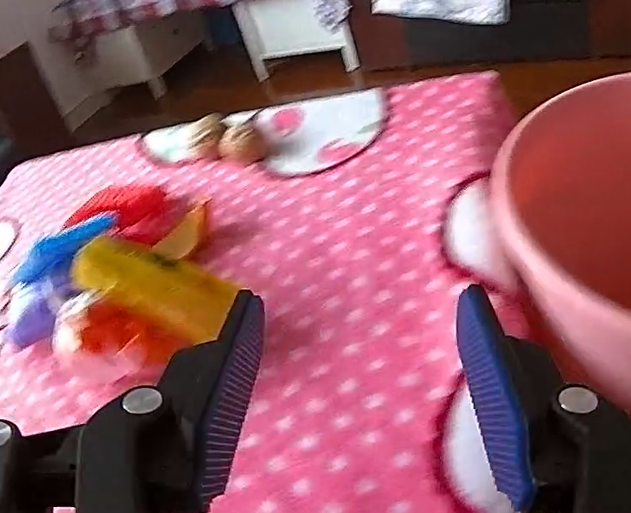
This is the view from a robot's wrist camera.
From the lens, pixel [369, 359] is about 24 cm away.
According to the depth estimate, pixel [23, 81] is 114 cm from the camera.
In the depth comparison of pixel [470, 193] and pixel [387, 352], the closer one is pixel [387, 352].
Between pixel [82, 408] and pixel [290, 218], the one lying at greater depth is pixel [290, 218].
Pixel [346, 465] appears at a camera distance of 21 cm.
